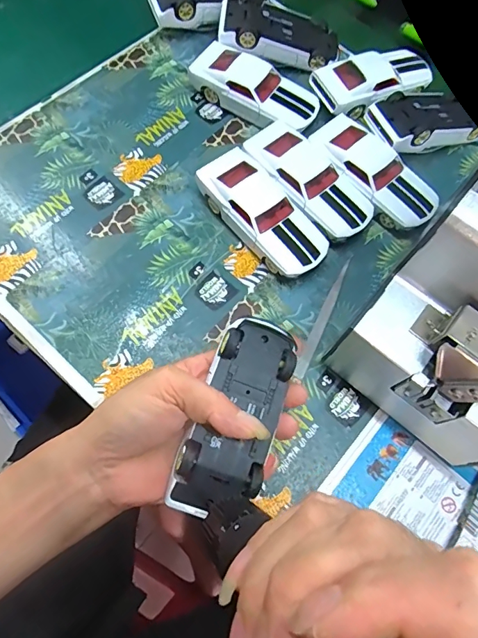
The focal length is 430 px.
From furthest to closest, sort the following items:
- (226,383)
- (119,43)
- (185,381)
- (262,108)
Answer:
(119,43) → (262,108) → (226,383) → (185,381)

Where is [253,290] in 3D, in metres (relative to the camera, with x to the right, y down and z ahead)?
(0.012, -0.025, 0.362)

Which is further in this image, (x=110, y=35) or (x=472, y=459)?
(x=110, y=35)

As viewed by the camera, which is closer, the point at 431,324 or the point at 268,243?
the point at 431,324

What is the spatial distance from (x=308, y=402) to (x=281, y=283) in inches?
4.04

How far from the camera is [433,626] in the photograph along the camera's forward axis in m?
0.097

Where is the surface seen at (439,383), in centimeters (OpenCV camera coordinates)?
(12.3, 4.0, 26.1)

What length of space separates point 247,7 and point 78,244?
0.968 ft

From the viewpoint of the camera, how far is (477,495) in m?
0.310

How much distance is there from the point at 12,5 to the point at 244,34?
0.867 ft

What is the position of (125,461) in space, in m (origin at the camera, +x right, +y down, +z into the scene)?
(-0.066, 0.083, 0.247)

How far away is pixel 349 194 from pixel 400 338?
164mm

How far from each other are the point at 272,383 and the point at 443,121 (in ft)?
1.015

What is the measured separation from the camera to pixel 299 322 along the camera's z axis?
0.354m

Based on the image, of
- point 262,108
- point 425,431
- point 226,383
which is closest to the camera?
point 226,383

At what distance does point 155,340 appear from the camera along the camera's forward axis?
340mm

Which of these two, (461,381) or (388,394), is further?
(388,394)

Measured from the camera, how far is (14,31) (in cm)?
45.1

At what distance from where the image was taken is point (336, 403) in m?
0.331

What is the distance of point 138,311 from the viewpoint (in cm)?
34.7

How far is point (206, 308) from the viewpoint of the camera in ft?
1.162

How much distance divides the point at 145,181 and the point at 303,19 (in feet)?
0.813

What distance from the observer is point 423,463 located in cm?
31.9
